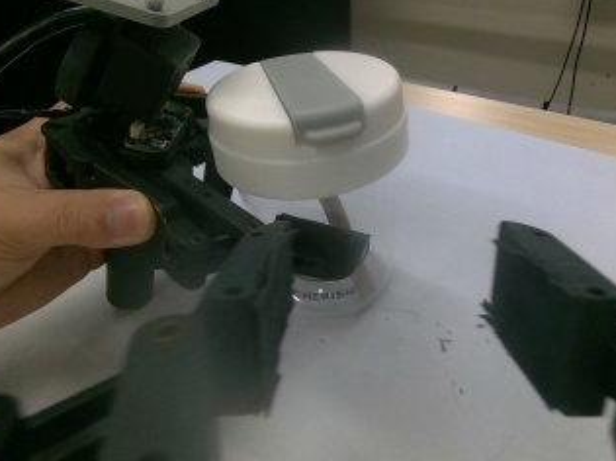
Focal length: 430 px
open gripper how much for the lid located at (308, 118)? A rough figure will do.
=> 7cm
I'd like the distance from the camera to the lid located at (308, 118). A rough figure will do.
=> 14cm
